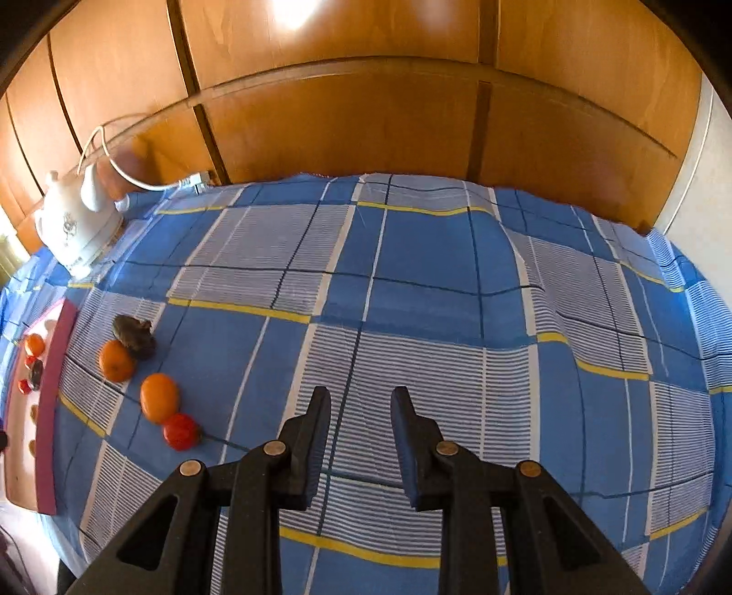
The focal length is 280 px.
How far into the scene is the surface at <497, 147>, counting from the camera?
11.2 inches.
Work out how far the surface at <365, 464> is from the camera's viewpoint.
6.2 inches.
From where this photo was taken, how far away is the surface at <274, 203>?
12.4 inches.
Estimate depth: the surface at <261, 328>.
8.5 inches.
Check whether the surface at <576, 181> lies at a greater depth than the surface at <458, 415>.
Yes.
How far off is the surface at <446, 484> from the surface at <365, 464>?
4.0 inches.
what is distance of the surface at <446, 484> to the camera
2.6 inches.
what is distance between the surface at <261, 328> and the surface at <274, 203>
7.2 inches.
